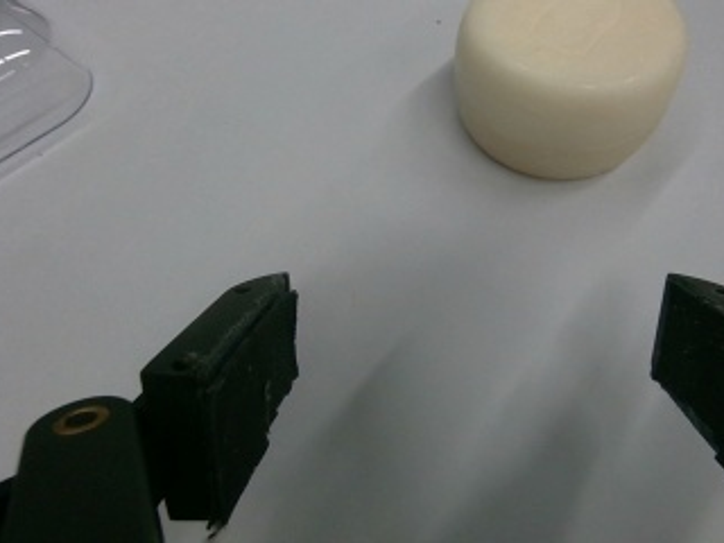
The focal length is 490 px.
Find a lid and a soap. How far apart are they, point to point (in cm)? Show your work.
Lid: at (3, 93), depth ≈ 17.2 cm
Soap: at (569, 84), depth ≈ 12.5 cm
Difference across the image ≈ 18.7 cm
Depth difference = 17.2 - 12.5 = 4.7 cm
Total distance = √(difference across the image² + depth difference²) = √(18.7² + 4.7²) = 19.3 cm
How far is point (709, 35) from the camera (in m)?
0.193
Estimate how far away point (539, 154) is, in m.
0.142
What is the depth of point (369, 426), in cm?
12.5
